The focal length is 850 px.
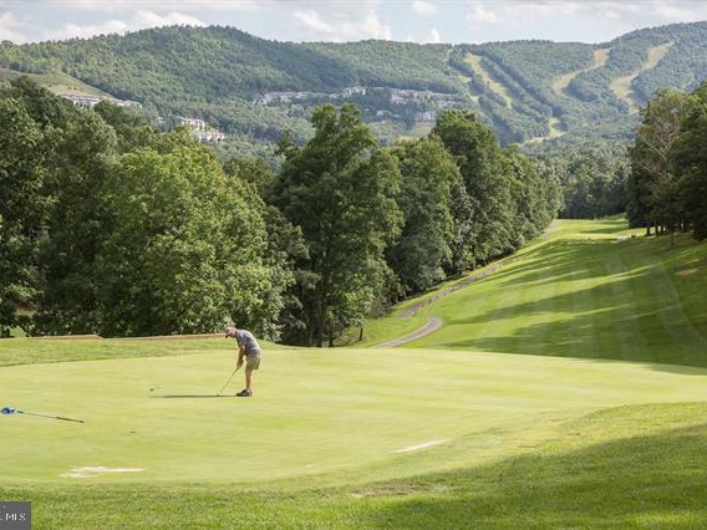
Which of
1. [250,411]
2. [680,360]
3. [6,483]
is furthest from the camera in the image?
[680,360]

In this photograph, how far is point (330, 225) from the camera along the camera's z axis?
2647 inches

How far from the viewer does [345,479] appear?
548 inches

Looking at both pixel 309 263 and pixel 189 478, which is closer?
pixel 189 478

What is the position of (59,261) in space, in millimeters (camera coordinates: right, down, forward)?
(-18981, -201, 54781)

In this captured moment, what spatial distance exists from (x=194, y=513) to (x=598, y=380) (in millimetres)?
20495

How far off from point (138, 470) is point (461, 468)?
5.60 metres

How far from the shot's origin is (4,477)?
14.0m

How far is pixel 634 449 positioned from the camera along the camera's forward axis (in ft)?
51.9

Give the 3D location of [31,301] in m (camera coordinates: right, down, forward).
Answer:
(-21.92, 2.50, 57.87)

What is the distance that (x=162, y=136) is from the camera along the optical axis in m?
70.3

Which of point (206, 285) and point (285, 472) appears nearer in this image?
point (285, 472)

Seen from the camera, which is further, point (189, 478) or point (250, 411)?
point (250, 411)

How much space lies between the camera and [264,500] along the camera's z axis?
12.3m

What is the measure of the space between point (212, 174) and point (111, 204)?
7293 millimetres

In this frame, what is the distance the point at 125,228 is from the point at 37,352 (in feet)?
69.2

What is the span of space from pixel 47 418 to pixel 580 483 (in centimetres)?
1164

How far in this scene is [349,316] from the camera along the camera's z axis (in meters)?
71.8

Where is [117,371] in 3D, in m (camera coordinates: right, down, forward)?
(-7.36, 3.32, 26.53)

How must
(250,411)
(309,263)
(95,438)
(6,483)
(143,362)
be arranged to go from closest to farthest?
1. (6,483)
2. (95,438)
3. (250,411)
4. (143,362)
5. (309,263)

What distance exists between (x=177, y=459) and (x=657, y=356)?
40068 millimetres

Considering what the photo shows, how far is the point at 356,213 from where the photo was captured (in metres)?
65.4

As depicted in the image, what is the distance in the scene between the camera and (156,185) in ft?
171
